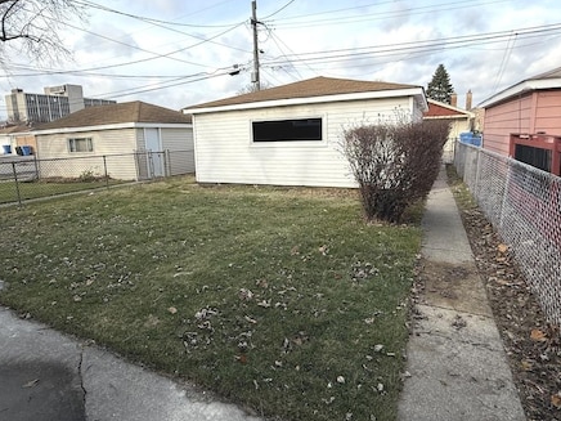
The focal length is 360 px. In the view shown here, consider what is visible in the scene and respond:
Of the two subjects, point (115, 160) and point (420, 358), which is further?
point (115, 160)

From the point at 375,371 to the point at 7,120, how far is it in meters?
79.3

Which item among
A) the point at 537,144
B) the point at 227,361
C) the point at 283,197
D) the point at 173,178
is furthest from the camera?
the point at 173,178

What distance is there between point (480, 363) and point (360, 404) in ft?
3.45

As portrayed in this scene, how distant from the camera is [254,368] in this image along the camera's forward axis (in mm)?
2676

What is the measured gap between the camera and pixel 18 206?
386 inches

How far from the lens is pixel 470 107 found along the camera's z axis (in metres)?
42.9

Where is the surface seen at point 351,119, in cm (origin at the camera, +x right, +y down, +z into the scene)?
(200, -263, 1012)

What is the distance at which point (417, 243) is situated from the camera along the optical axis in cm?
549

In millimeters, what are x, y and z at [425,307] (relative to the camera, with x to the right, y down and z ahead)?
(1398, 923, 3642)

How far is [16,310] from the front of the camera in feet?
12.2

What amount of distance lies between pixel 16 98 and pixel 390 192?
6756 cm

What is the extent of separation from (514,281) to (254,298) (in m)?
2.93

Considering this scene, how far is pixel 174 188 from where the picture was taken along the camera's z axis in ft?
40.8

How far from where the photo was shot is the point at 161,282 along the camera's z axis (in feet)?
13.9

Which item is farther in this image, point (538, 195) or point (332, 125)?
point (332, 125)

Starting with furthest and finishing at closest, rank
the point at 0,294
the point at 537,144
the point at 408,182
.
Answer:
the point at 408,182
the point at 537,144
the point at 0,294

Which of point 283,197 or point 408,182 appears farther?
point 283,197

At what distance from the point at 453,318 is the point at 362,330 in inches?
36.1

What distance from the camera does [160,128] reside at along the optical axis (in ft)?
55.6

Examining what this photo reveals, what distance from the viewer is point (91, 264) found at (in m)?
4.92

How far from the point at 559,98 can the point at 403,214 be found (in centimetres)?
367

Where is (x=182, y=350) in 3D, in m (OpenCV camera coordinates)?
(-0.79, 1.10, 2.91)
